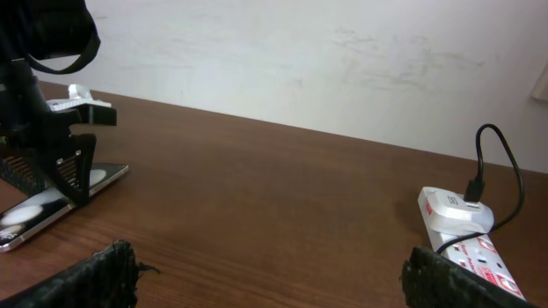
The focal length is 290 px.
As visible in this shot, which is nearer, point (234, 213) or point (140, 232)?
point (140, 232)

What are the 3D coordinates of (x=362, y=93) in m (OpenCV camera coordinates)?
(0.178, -0.121, 0.573)

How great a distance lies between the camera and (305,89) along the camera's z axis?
59.3 cm

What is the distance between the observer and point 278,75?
593mm

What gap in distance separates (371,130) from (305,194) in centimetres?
27.1

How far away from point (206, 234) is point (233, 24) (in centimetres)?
42.5

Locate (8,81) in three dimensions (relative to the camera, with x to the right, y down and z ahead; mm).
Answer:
(-247, -68, 262)

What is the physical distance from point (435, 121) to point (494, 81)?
117mm

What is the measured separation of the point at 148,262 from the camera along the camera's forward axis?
0.287m

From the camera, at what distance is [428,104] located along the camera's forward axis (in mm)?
557

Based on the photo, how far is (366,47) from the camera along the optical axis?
21.06 inches

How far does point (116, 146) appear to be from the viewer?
482mm

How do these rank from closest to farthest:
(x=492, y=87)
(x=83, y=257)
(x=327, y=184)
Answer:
(x=83, y=257) < (x=327, y=184) < (x=492, y=87)

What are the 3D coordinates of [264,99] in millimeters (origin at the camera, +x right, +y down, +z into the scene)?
(-21, -120, 623)

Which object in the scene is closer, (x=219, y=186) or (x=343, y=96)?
(x=219, y=186)

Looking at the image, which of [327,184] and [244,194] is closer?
[244,194]

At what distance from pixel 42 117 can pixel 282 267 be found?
0.290 m

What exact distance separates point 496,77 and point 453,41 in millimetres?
104

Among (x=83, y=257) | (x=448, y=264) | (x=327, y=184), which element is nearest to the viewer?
(x=448, y=264)

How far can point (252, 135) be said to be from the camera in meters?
0.573

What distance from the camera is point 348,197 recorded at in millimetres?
421

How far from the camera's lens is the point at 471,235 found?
326 millimetres

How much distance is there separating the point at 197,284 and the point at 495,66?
59.5 centimetres
